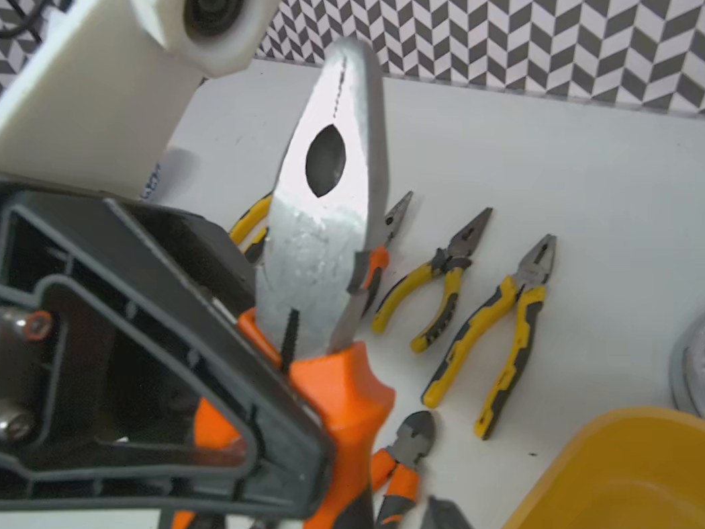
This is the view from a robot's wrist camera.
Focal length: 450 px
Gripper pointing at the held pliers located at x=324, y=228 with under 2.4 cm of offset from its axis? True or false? false
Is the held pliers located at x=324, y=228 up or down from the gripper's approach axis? up
